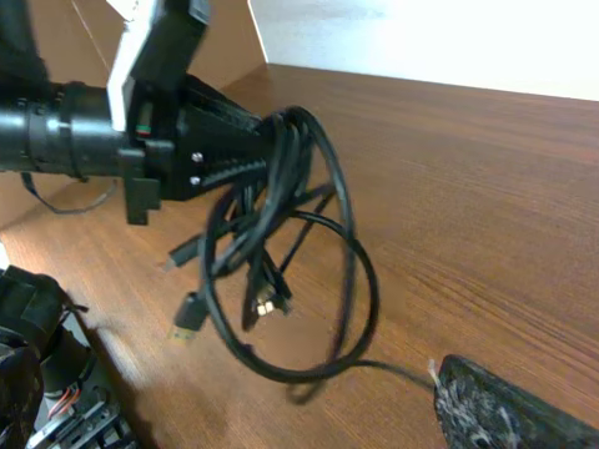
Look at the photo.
- How close are the fingertips to the plug seen at (191,313), distance-wise in mm? Roughly is fine.
- ~137 mm
